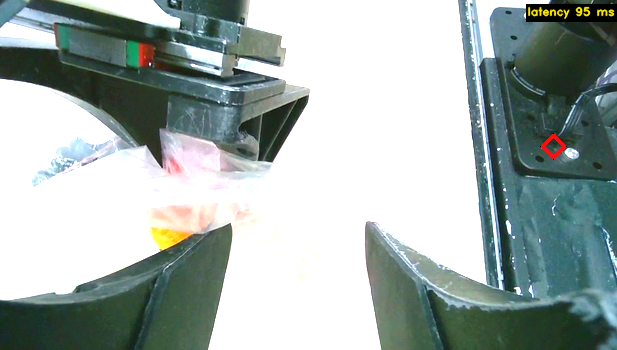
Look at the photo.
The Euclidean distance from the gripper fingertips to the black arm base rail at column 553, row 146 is 222 mm.
